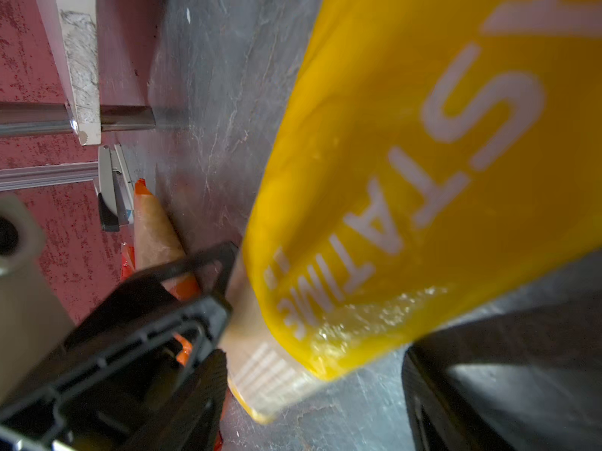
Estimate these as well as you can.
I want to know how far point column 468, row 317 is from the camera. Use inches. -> About 3.0 inches.
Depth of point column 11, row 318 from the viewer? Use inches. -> About 5.0 inches.
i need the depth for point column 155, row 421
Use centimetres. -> About 6.6 centimetres.
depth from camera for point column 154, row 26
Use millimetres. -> About 213 millimetres.
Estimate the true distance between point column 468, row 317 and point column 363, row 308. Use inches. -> About 1.3 inches.
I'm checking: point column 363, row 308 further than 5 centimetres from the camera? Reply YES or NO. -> YES.
